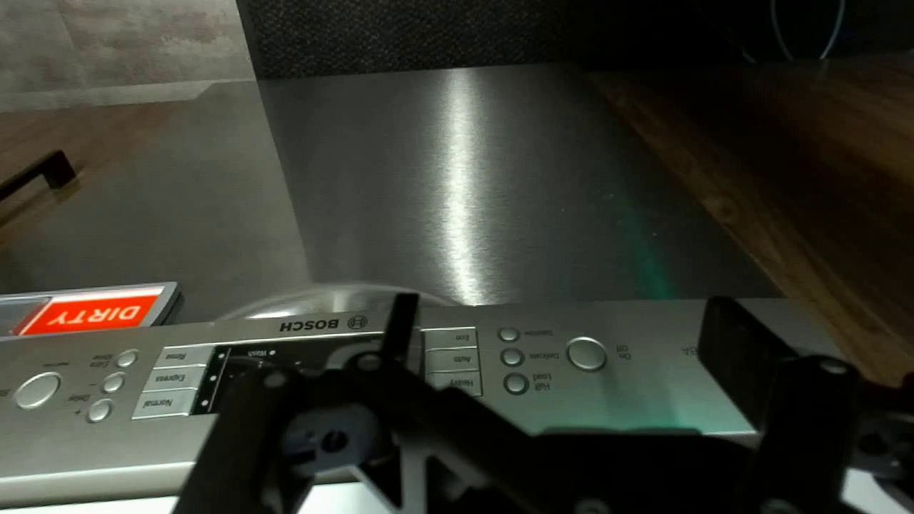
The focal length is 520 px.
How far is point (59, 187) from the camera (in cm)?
58.2
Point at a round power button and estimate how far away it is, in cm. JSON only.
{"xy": [586, 353], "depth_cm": 28.8}
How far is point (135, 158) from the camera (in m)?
0.592
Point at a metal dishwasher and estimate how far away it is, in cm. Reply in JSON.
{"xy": [385, 178], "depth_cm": 51.6}
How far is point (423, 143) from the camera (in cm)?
58.8
